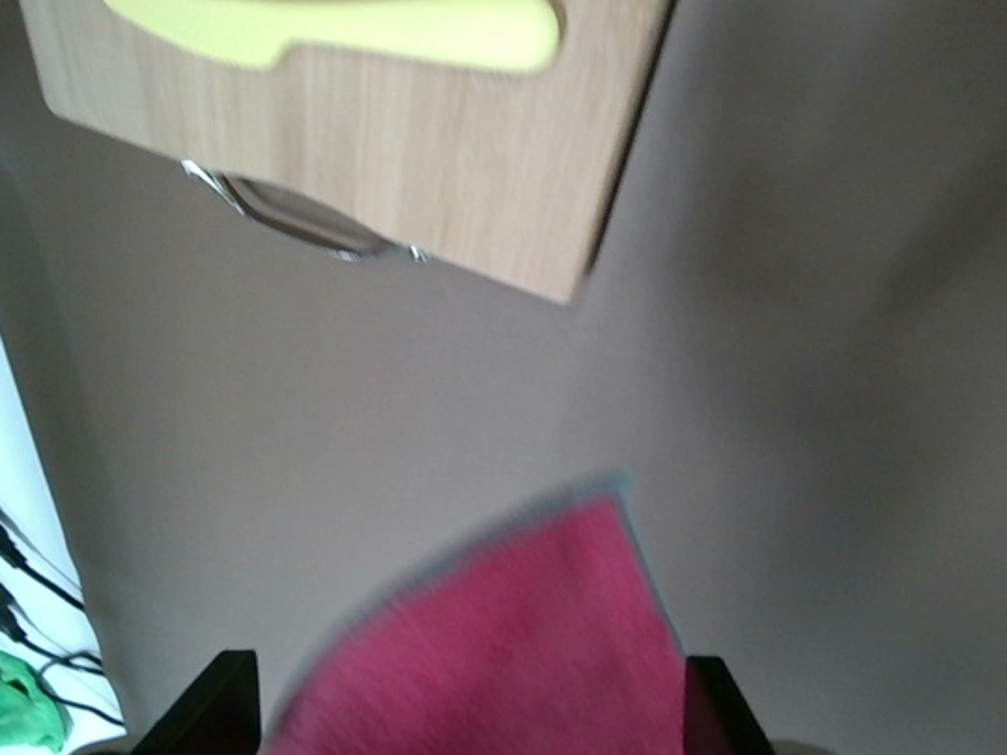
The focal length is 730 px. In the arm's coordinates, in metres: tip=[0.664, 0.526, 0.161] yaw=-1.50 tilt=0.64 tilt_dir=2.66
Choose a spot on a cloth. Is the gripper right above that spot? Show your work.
Cloth: pixel (503, 703)
Going straight down, the gripper lands at: (478, 669)
Gap right in the image ≈ 0.007 m
Gap up in the image ≈ -0.006 m
Image right, in the arm's axes = (cos(yaw), sin(yaw)) = (cos(-1.50), sin(-1.50)) = (0.071, -0.997)
Image up, in the arm's axes = (-sin(yaw), cos(yaw)) = (0.997, 0.071)
Move = gap right × image right + gap up × image up = 0.007 × (0.071, -0.997) + (-0.006) × (0.997, 0.071) = (-0.005, -0.007) m
Goal = tip + move = (0.664, 0.526) + (-0.005, -0.007) = (0.659, 0.519) m
Length of the move = √((-0.005)² + (-0.007)²) = 0.009 m
Lined up (within 0.02 m)? 0.009 < 0.02, so yes
